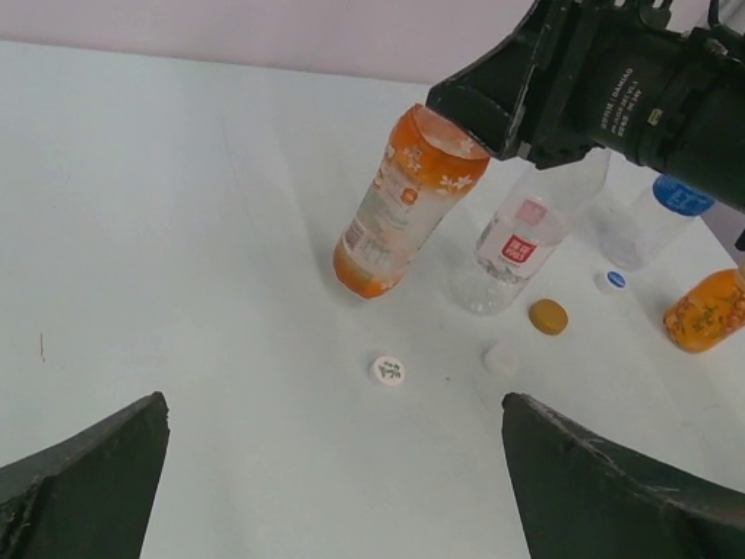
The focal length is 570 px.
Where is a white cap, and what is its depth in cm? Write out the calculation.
Pixel: (503, 361)
Opposite edges: (490, 348), (514, 372)
Apparent size = √((514 - 490)² + (372 - 348)²) = 34 px
Real size ≈ 3.3 cm
Depth = focal length · real size / apparent size = 570 · 3.3 / 34 = 55.3 cm
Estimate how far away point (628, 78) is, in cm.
26.9
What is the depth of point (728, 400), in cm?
61.7
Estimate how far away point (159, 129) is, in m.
0.59
